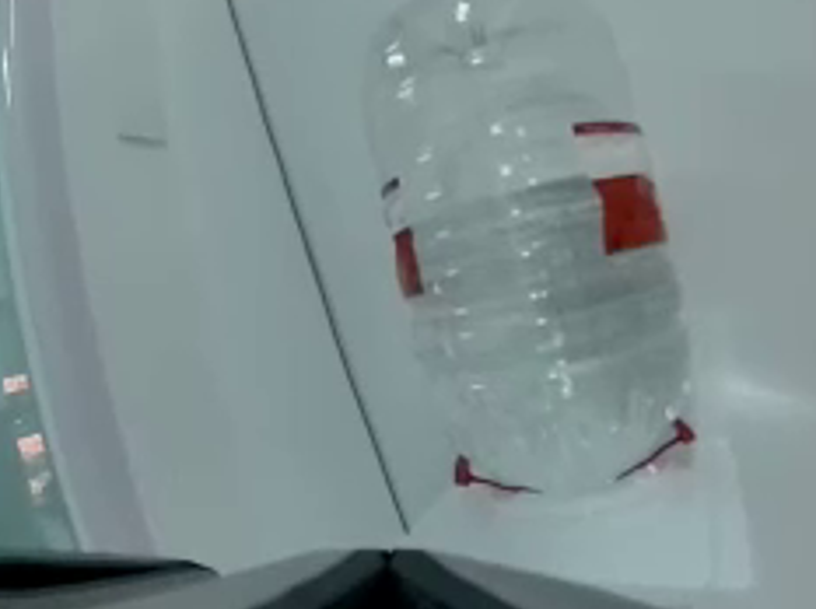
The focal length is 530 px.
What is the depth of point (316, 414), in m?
0.799
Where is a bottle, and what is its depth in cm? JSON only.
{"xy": [509, 148], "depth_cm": 39.4}
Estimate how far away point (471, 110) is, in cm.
41.0
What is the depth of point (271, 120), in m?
0.789
